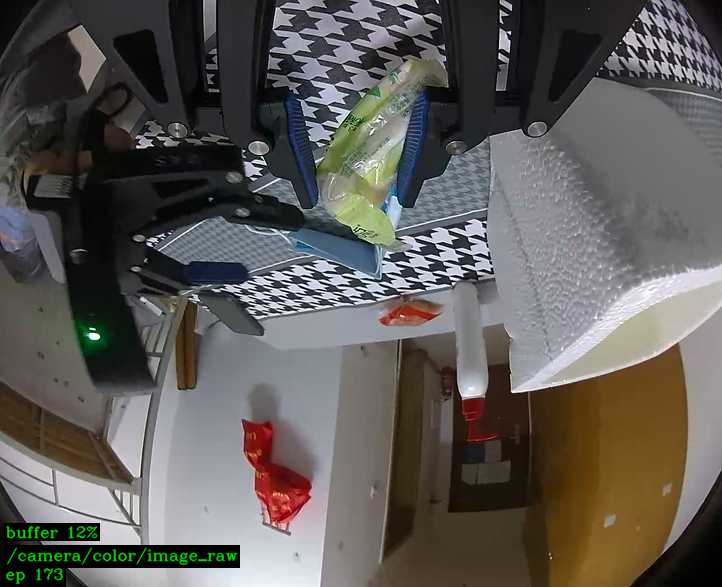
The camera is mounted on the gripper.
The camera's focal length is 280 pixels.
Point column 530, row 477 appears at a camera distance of 7 feet.
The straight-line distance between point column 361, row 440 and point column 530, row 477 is 9 feet.
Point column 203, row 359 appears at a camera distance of 6 feet.
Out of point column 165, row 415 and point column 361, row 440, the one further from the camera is point column 165, row 415.
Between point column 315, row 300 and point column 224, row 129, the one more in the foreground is point column 224, row 129.
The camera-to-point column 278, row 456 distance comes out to 4 feet.
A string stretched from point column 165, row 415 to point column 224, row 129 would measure 9 feet.
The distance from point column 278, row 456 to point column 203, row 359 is 4 feet.
